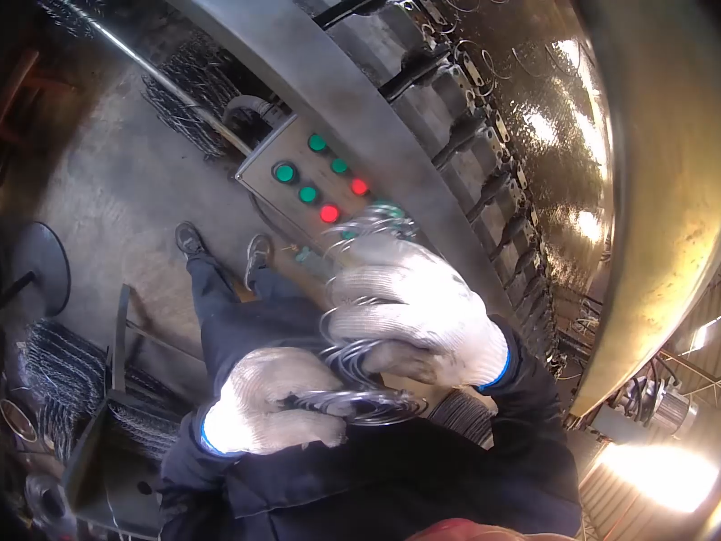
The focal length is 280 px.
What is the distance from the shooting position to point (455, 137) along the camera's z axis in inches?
9.47

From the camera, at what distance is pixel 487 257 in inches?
13.10

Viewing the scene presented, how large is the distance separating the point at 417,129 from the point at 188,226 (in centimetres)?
102.7

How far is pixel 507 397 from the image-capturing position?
281mm

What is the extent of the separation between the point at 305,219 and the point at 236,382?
10.63 inches

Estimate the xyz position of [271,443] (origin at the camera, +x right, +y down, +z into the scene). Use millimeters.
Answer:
(-66, 126, 166)

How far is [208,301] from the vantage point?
701mm

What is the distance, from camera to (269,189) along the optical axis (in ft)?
1.175

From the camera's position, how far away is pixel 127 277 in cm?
84.7

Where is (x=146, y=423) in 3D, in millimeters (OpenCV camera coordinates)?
(-672, 475, 566)

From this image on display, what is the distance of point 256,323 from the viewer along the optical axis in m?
0.612

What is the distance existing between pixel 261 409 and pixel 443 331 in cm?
13.9

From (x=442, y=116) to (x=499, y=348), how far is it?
21.8 centimetres

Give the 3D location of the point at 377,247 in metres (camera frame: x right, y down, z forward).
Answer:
(0.013, -0.018, 0.207)

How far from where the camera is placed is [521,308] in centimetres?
45.1

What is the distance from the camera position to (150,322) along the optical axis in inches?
38.68

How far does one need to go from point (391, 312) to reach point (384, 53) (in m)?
0.203
